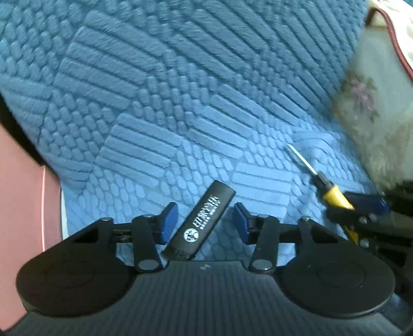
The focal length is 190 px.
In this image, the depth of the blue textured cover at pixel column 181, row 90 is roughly 16 cm.
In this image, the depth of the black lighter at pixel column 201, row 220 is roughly 15 cm.
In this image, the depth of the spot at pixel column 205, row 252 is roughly 15 cm.
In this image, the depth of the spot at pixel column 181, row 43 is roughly 12 cm.
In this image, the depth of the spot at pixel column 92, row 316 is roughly 3 cm.
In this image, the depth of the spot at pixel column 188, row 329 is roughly 4 cm.
